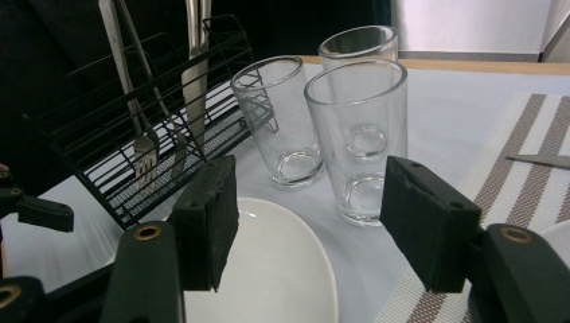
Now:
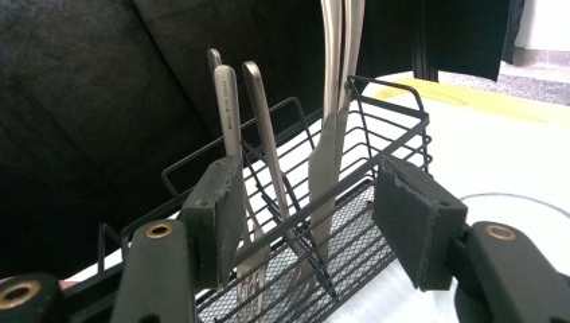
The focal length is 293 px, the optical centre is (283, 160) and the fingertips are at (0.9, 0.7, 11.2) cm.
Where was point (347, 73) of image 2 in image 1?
[204, 17]
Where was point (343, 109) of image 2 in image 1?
[204, 44]
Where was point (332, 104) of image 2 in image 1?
[195, 40]
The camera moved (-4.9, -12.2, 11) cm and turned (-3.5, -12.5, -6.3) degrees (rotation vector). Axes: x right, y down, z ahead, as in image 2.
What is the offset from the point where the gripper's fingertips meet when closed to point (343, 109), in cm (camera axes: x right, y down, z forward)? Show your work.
Same point in image 1: (204, 44)
Lens distortion: small
Without the rotation = (204, 44) rotated by (3.5, 12.5, 6.3) degrees = (282, 22)
Disparity in y = 22 - 109 = -87 px
Pixels from centre = 22 - 160 = -138 px
Depth = (focal length × move down - pixels from centre × move ahead) / disparity = (293 × (-12.2) - (-138) × 11) / (-87) = (-3574.6 - (-1518)) / (-87) = -2056.6 / (-87) = 23.6 cm
Right of the camera = (x - centre x) × depth / focal length = (343 - 283) × 23.6 / 293 = 4.8 cm
Down from the camera = (y - centre y) × depth / focal length = (109 - 160) × 23.6 / 293 = -4.1 cm
From the fingertips = (right, down, depth) - fingertips = (4.8, -4.1, 23.6) - (0.9, 0.7, 11.2) = (3.9, -4.8, 12.4) cm
Between the fingers? no
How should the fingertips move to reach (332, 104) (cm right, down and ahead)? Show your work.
Same point in image 1: (195, 40)
Lens distortion: small
Without the rotation = (195, 40) rotated by (3.5, 12.5, 6.3) degrees = (274, 18)
Disparity in y = 18 - 104 = -86 px
Pixels from centre = 18 - 160 = -142 px
Depth = (focal length × move down - pixels from centre × move ahead) / disparity = (293 × (-12.2) - (-142) × 11) / (-86) = (-3574.6 - (-1562)) / (-86) = -2012.6 / (-86) = 23.4 cm
Right of the camera = (x - centre x) × depth / focal length = (332 - 283) × 23.4 / 293 = 3.9 cm
Down from the camera = (y - centre y) × depth / focal length = (104 - 160) × 23.4 / 293 = -4.5 cm
From the fingertips = (right, down, depth) - fingertips = (3.9, -4.5, 23.4) - (0.9, 0.7, 11.2) = (3.0, -5.2, 12.2) cm
Between the fingers? no
